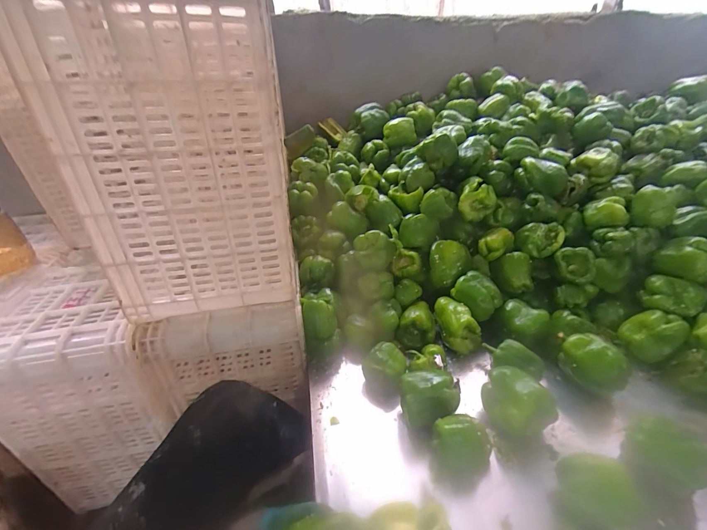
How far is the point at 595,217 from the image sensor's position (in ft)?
2.382

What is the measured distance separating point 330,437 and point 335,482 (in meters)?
0.068

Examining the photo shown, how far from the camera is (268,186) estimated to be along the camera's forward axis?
510mm

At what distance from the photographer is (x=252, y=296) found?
23.52 inches

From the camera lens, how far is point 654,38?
1.094 meters

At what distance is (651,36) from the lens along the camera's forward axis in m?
1.091

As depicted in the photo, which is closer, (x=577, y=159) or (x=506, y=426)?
(x=506, y=426)

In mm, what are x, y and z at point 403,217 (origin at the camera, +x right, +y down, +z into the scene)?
(119, -112, 776)

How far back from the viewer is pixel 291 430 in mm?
610

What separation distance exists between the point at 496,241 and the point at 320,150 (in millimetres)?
543

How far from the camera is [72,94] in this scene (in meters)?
0.393

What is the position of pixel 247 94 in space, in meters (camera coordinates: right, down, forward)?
(-0.144, -0.231, 0.442)

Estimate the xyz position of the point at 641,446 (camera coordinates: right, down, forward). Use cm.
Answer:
(41.3, 26.1, 46.9)

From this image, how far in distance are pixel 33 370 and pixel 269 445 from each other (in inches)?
16.94

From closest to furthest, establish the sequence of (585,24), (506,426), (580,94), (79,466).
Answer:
(506,426), (79,466), (580,94), (585,24)

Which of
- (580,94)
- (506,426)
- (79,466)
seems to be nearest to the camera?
(506,426)

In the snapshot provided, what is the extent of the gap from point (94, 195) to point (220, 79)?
0.236 meters

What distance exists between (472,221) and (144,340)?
71.2 centimetres

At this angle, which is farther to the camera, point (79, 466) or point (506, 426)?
point (79, 466)

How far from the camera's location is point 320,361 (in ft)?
2.160

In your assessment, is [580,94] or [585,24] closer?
[580,94]

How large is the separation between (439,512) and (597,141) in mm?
917

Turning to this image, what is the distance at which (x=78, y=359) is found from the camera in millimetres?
570
